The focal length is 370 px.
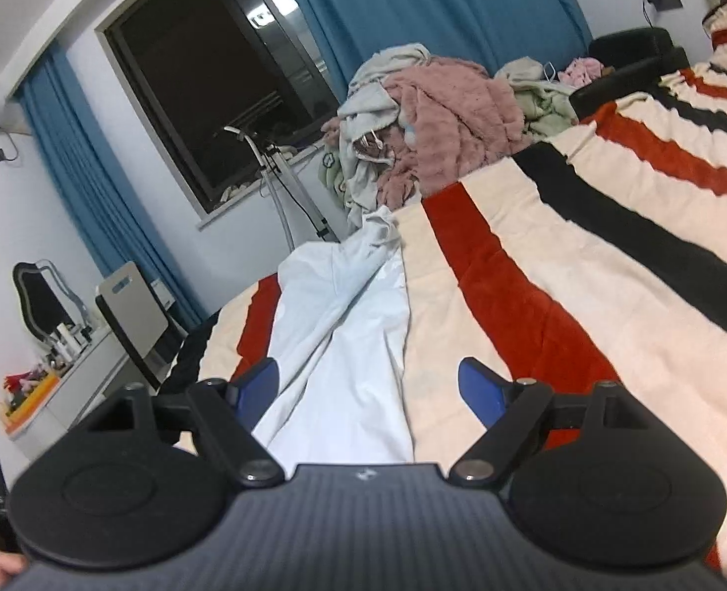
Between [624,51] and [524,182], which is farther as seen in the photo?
[624,51]

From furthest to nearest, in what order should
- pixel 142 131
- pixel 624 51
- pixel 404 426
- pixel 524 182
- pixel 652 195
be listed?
pixel 142 131 → pixel 624 51 → pixel 524 182 → pixel 652 195 → pixel 404 426

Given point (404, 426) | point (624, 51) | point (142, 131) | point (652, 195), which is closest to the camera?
point (404, 426)

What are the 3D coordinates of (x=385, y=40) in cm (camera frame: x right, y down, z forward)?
(10.0, -117.7, 140.5)

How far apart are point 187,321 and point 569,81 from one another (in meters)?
2.245

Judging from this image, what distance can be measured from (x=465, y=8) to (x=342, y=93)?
2.472 feet

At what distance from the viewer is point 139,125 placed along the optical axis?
1601mm

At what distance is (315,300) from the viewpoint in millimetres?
603

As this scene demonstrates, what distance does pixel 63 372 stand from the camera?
105.6 cm

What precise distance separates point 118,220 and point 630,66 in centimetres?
252.5

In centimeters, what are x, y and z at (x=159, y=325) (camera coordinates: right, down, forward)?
(-90.6, 14.1, 144.9)

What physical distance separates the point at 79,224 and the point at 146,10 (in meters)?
1.332

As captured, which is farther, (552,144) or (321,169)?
(321,169)

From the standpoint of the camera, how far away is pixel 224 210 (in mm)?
1827

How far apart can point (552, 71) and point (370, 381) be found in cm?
163.9

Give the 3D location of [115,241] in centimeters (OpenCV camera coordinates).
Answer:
(-143.2, -29.0, 175.2)

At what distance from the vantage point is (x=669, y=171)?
387 millimetres

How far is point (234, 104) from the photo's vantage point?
5.548 ft

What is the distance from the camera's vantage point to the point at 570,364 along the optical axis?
0.282 m

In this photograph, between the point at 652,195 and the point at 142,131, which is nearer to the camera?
the point at 652,195

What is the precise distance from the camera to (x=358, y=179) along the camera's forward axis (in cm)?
133.0

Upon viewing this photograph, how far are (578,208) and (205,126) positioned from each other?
190.3 centimetres

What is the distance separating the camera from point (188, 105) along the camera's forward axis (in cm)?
165.7
